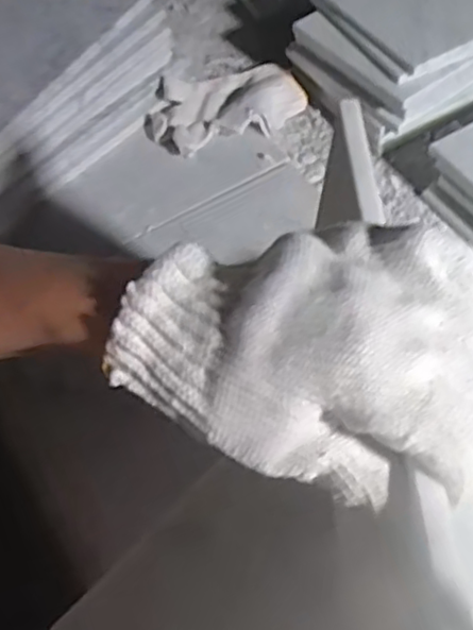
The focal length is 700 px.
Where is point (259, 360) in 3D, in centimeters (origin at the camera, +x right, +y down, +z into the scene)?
(0.8, 1.5, 22.7)

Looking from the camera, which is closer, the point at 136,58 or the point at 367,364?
the point at 367,364

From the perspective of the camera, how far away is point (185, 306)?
24.5 cm

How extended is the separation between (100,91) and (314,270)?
0.494 m

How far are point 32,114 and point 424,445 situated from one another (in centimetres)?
52.1

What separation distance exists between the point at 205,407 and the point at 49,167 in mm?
480

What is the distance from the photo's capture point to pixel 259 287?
238mm

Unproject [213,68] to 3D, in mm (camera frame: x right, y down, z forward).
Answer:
(-26, -274, 774)

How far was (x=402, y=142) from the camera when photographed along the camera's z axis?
2.260 ft

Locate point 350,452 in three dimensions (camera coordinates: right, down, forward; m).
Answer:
(0.038, 0.046, 0.236)

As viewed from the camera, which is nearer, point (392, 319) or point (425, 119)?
point (392, 319)

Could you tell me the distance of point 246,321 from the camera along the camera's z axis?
23.1 cm

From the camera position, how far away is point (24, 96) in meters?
0.624

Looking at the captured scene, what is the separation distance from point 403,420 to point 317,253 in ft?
0.228

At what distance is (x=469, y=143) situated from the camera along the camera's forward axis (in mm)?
623

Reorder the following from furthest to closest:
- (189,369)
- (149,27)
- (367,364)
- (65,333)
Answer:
(149,27), (65,333), (189,369), (367,364)

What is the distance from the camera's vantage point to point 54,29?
684mm

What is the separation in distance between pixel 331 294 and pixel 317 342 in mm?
20

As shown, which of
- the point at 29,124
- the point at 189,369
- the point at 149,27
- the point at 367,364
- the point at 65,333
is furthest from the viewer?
the point at 149,27

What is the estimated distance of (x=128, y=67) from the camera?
0.683 metres

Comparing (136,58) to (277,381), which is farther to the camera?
(136,58)

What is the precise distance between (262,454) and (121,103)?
1.742ft

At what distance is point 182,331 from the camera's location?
24.1 cm
